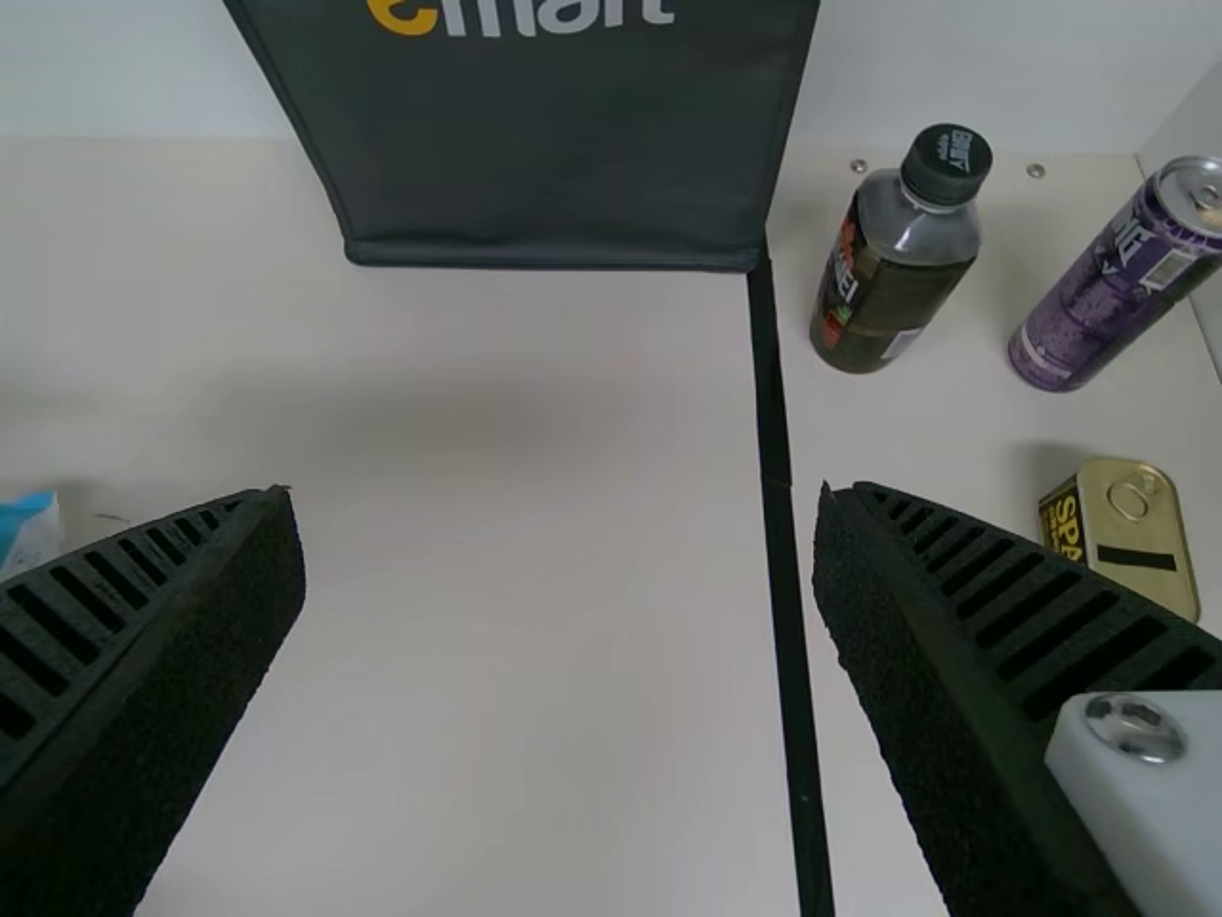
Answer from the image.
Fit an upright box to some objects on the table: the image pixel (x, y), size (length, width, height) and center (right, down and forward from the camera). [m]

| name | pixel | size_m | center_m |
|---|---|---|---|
| dark plastic bottle | [907, 235] | [0.067, 0.046, 0.170] | [0.162, -0.108, 0.441] |

